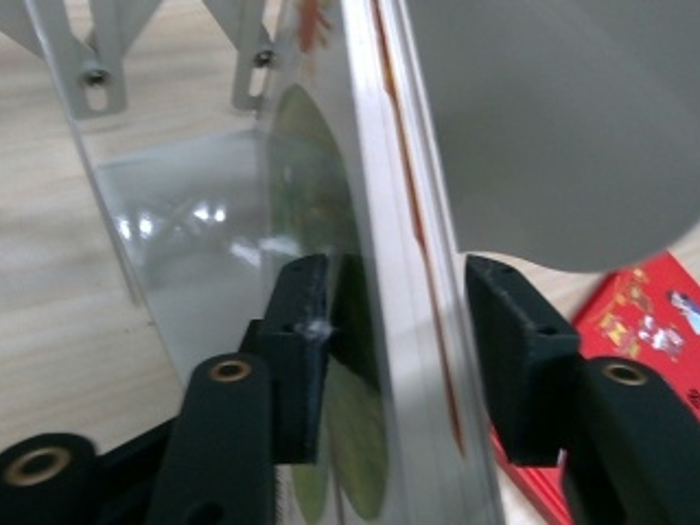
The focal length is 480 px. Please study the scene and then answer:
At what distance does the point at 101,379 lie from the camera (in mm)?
175

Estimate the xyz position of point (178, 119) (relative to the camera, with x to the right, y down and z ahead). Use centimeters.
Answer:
(-8.0, -6.7, 22.1)

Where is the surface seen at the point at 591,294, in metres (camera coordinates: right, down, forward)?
(0.136, 0.018, 0.264)

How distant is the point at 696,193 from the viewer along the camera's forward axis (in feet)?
0.28

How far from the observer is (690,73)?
82mm

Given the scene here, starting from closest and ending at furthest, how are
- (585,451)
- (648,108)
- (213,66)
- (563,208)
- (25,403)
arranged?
1. (585,451)
2. (648,108)
3. (563,208)
4. (25,403)
5. (213,66)

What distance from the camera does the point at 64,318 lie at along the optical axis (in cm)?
17.8

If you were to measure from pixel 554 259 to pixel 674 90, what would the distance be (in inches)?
1.80

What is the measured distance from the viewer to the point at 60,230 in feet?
0.62

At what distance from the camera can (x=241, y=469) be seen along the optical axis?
5.2 centimetres

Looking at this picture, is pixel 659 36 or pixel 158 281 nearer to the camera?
pixel 659 36

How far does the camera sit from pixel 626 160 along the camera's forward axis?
0.10 metres

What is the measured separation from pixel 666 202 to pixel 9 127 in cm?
23.3

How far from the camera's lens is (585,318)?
244mm

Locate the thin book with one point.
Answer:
[405, 219]

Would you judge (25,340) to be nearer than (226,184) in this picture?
Yes

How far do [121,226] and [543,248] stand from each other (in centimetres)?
16.3

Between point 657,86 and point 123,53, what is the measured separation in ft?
0.53
